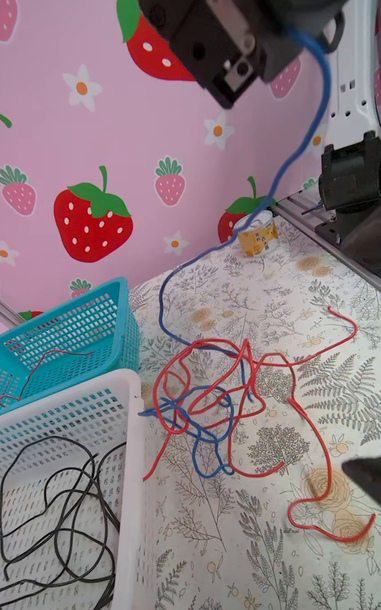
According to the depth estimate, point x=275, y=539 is 23 centimeters from the camera.
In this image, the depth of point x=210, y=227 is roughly 80 centimeters.
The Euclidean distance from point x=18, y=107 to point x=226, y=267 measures 48 centimeters.
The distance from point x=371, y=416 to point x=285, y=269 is 32 centimeters.
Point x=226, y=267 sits 65 centimeters from the camera.
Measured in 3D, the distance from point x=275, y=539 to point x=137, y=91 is 76 centimeters.
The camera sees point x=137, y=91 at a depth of 64 centimeters.
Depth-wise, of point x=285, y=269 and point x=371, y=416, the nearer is point x=371, y=416.
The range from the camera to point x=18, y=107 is 63 centimeters.
